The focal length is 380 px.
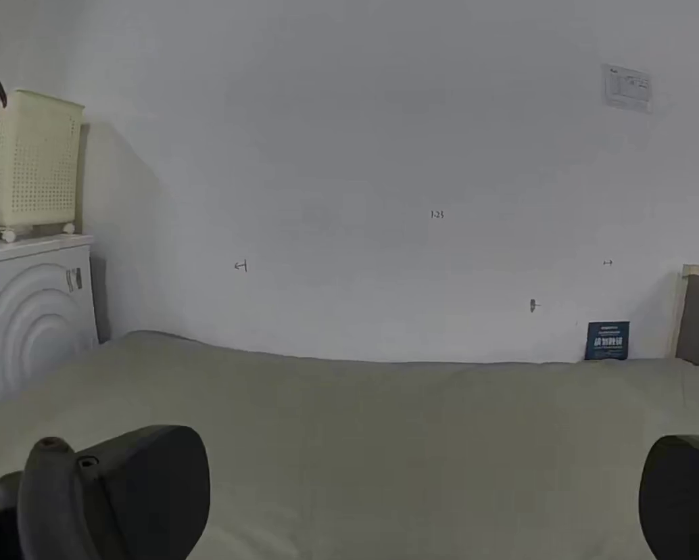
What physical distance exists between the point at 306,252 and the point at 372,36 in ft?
2.44

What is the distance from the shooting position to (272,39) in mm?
1142

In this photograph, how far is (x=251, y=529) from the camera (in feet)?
1.59

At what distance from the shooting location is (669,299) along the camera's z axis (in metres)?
1.05

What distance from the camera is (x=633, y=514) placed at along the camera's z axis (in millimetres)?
424

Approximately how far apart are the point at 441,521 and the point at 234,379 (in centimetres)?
67.8

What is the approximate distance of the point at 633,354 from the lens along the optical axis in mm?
1110

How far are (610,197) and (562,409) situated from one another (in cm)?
73.4

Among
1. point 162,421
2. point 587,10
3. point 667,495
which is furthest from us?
point 587,10

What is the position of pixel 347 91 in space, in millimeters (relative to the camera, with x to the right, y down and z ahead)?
(-24, -597, 1133)

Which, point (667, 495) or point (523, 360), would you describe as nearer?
point (667, 495)

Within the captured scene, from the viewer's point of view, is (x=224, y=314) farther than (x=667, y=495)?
Yes

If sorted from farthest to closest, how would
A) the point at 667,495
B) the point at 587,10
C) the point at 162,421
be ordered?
the point at 587,10 → the point at 162,421 → the point at 667,495

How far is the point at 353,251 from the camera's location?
47.65 inches

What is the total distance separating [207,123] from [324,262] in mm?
643

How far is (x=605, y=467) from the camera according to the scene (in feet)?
1.82

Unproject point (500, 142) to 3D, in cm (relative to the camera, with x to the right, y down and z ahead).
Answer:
(46.2, -43.3, 108.0)

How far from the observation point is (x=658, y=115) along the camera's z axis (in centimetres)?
95.4

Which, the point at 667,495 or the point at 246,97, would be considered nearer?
the point at 667,495

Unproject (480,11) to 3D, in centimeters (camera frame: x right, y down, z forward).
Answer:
(39.6, -89.5, 101.3)

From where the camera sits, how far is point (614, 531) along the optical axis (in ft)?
1.33

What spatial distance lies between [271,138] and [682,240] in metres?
1.50

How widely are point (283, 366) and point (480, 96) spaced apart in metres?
1.03
